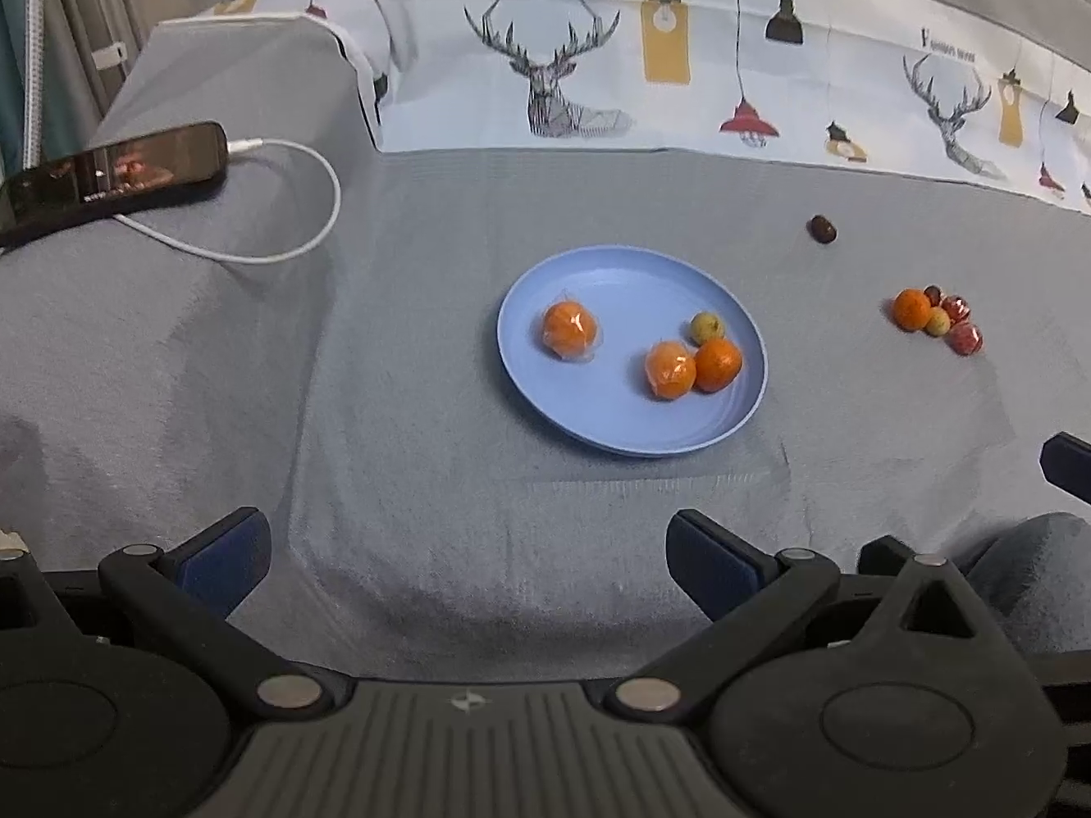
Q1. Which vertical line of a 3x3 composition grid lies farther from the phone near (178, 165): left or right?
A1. right

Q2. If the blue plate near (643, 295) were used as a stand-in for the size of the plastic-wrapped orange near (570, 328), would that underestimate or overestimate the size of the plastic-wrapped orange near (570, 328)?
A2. overestimate

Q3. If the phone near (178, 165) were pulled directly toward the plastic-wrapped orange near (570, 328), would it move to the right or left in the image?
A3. right

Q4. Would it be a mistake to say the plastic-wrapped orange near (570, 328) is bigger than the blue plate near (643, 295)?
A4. yes

